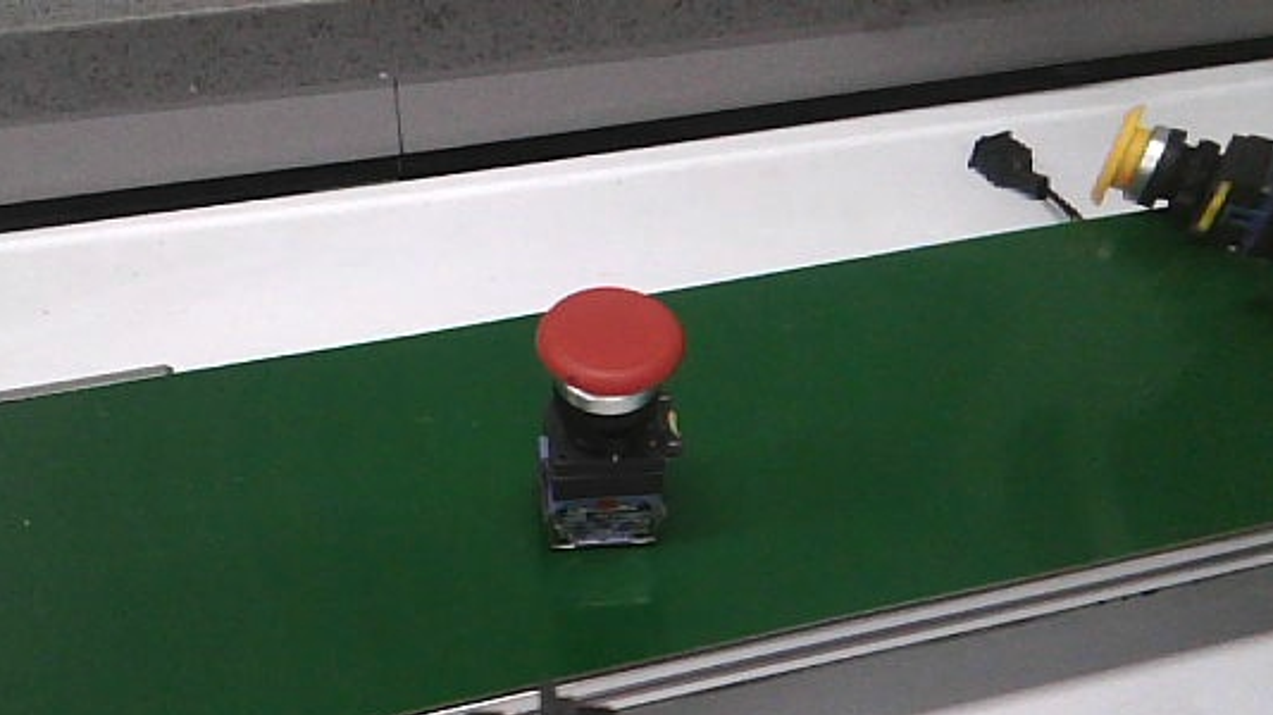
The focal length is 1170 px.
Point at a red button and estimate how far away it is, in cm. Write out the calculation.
Pixel: (611, 339)
Opposite edges: (537, 342), (685, 342)
Size in the image = 685 - 537 = 148 px
True size ≈ 3.7 cm
Distance = focal length * true size / size in the image = 1170 * 3.7 / 148 = 29.2 cm
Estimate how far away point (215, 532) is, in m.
0.356
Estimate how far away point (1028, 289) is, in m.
0.422
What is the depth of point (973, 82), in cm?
61.4
